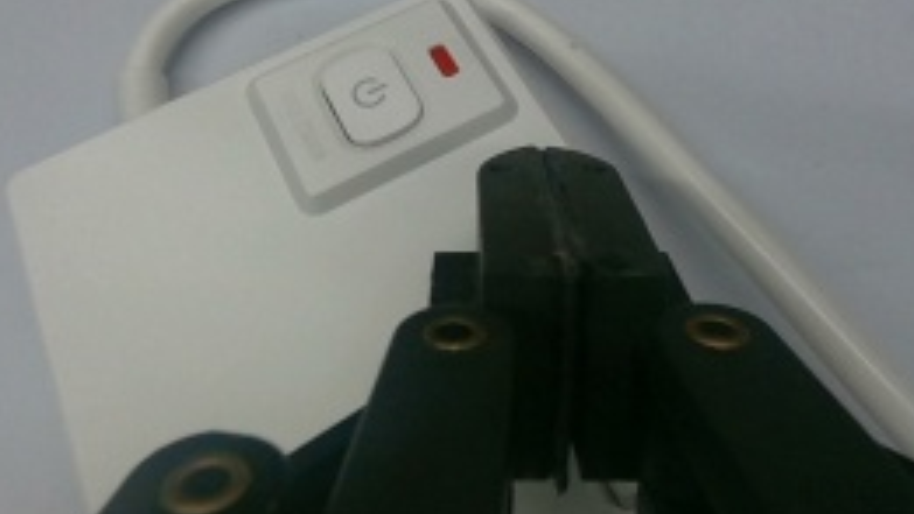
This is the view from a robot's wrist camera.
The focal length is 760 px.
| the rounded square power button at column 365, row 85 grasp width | 12 mm |
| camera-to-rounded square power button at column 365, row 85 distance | 125 mm |
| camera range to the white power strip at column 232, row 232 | 117 mm |
